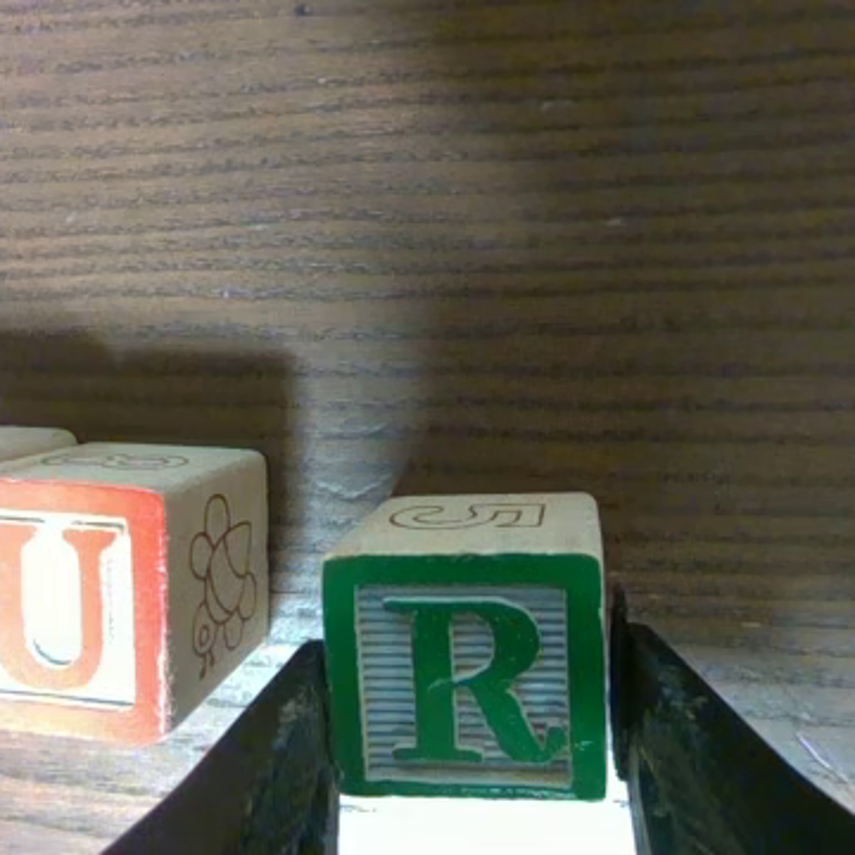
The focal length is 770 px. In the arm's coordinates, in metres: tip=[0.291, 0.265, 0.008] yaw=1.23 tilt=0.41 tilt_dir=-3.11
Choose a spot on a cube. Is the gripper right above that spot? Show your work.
Cube: at (464, 578)
Where the gripper would land: (459, 707)
Offset right in the image ≈ 0.002 m
Offset up in the image ≈ 0.019 m
Image right, in the arm's axes = (cos(yaw), sin(yaw)) = (cos(1.23), sin(1.23)) = (0.334, 0.942)
Image up, in the arm's axes = (-sin(yaw), cos(yaw)) = (-0.942, 0.334)
Move = offset right × image right + offset up × image up = 0.002 × (0.334, 0.942) + 0.019 × (-0.942, 0.334) = (-0.017, 0.008) m
Goal = tip + move = (0.291, 0.265) + (-0.017, 0.008) = (0.274, 0.273) m
Length of the move = √((-0.017)² + 0.008²) = 0.019 m
Lined up (within 0.02 m)? 0.019 < 0.02, so yes
